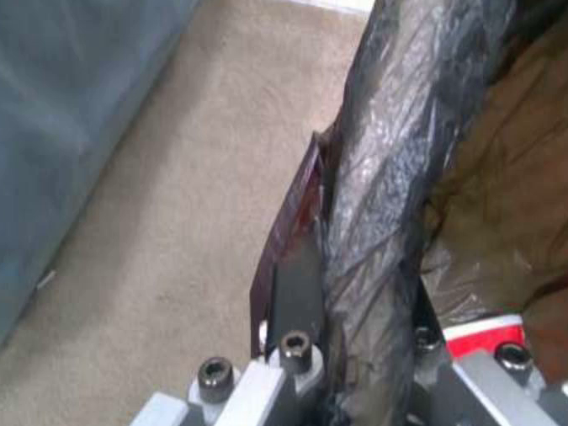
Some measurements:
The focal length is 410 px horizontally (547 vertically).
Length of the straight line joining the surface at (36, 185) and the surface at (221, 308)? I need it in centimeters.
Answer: Approx. 24.0 cm.
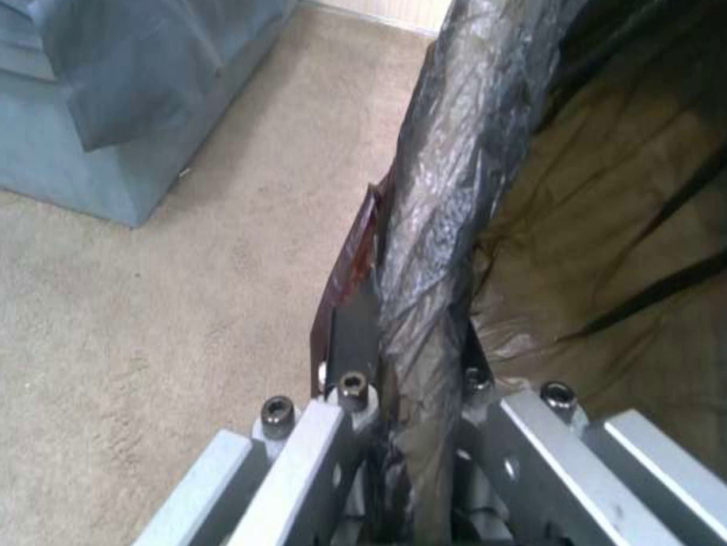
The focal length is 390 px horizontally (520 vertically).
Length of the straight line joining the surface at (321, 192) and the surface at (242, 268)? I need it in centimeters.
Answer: Approx. 16.5 cm.
